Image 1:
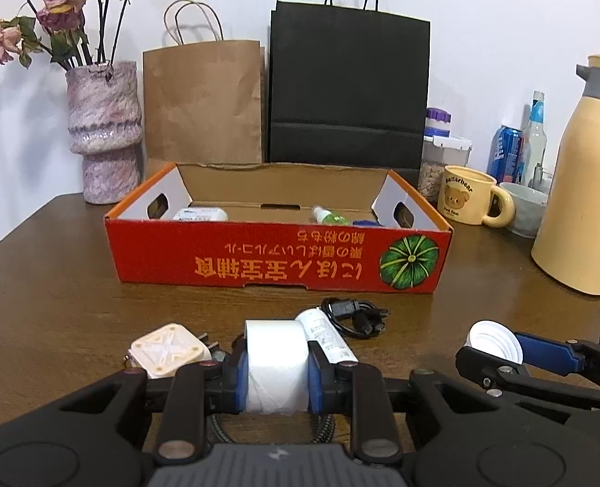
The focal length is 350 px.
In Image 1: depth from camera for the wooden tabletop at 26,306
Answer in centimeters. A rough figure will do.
27 centimetres
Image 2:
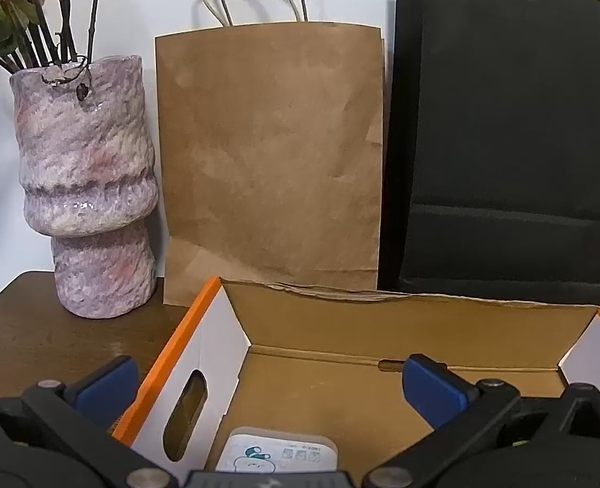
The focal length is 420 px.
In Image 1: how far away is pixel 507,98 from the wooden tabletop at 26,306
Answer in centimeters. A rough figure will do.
93 centimetres
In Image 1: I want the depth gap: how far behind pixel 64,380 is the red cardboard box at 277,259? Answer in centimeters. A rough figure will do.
11 centimetres
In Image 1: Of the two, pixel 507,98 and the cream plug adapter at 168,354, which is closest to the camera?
The cream plug adapter at 168,354
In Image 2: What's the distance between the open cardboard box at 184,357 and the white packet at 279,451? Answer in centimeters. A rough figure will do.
8 centimetres
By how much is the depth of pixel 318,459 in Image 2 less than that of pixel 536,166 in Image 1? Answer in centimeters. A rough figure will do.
46 centimetres
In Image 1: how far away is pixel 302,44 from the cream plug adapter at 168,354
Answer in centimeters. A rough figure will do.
47 centimetres
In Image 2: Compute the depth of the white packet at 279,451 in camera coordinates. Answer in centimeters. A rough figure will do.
20 centimetres
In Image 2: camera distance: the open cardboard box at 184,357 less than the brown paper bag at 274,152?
Yes
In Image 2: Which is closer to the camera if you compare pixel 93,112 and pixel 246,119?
Pixel 93,112
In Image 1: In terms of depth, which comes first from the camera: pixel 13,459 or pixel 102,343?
Pixel 13,459
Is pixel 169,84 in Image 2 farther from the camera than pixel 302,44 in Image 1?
No
